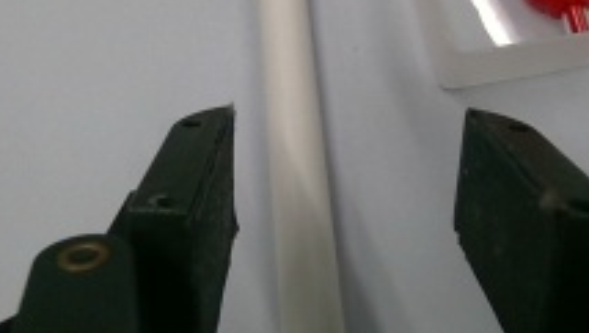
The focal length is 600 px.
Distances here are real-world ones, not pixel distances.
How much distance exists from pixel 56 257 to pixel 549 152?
6.5 centimetres

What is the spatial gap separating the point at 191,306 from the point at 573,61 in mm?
116

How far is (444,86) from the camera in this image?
0.146 metres

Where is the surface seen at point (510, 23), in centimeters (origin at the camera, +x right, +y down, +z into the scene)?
(5.5, -3.7, 15.1)

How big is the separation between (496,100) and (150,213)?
0.101 m

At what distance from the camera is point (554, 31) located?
0.150m

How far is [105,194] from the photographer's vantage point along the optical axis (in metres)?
0.145

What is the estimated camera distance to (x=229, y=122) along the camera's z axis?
102 millimetres

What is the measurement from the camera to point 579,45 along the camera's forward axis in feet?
0.482

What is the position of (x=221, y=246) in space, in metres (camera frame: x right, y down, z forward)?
(-0.011, 0.012, 0.093)

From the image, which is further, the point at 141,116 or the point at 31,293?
the point at 141,116

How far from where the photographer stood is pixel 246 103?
0.149 meters

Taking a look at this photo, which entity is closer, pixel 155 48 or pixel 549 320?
pixel 549 320

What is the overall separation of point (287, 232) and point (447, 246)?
0.118 ft

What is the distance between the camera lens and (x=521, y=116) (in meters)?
0.143

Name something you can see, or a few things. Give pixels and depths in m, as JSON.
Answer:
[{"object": "white pen", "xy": [298, 180], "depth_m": 0.133}]

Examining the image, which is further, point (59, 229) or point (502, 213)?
point (59, 229)

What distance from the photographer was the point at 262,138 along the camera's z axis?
14.6cm
